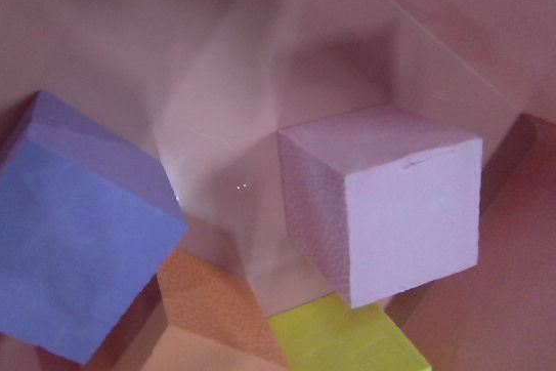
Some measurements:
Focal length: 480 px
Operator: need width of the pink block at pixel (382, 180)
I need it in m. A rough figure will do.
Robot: Somewhere near 0.09 meters.
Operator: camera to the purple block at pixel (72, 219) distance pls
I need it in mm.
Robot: Approximately 148 millimeters.
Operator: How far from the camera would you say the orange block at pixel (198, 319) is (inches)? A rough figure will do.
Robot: 7 inches.
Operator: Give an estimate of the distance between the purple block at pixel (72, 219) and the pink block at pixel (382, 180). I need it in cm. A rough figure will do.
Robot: About 11 centimeters, straight-line.
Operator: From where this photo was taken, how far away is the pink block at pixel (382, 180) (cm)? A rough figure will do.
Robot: 18 centimeters, roughly.
